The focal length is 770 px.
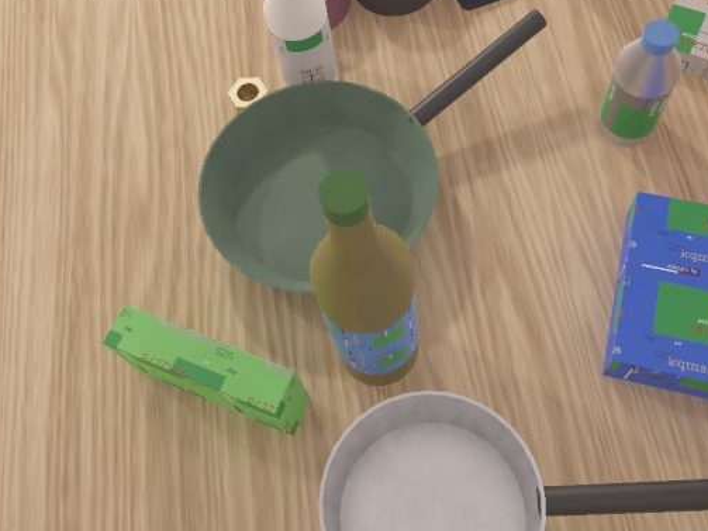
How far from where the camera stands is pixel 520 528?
64.8cm

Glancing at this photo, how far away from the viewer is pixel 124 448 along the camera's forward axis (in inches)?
28.15

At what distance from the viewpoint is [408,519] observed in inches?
26.00

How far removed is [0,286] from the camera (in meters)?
0.797

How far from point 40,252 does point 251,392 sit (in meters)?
0.323

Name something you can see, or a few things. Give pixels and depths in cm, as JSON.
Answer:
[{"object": "box", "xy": [209, 369], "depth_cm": 64.4}, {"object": "pan", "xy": [318, 140], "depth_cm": 82.6}, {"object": "bottle", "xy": [299, 24], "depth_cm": 74.4}, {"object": "pot", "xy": [470, 500], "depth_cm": 66.1}]

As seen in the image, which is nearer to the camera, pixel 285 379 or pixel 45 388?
pixel 285 379

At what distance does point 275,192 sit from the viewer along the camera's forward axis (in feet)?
2.641

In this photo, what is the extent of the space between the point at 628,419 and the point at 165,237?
19.12 inches

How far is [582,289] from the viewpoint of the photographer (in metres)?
0.732

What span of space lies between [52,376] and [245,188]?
26.7cm

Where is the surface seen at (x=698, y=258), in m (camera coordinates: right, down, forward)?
(0.310, -0.006, 0.686)

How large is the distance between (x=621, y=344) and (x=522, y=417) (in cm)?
10.9

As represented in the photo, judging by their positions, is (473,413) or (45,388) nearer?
(473,413)

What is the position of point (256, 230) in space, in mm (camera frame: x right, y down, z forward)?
(-100, -36, 789)

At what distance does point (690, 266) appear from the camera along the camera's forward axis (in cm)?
68.4

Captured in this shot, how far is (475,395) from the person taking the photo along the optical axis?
70.2cm
